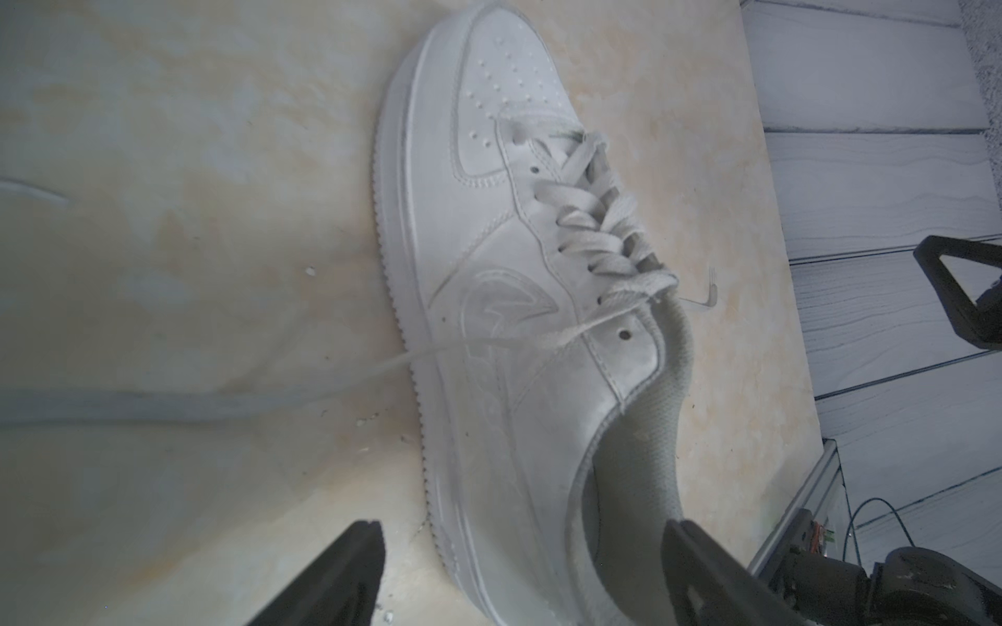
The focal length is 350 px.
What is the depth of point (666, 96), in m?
0.37
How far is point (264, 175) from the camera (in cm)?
14.1
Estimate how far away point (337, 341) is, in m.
0.15
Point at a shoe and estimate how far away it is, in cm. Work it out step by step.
Location: (526, 277)
Endpoints: (405, 344), (674, 294)
Size in pixels = sqrt((674 - 405)**2 + (344 - 294)**2) = 274 px
Actual size ~ 11.1 cm
Distance = focal length * actual size / size in pixels = 350 * 11.1 / 274 = 14.2 cm
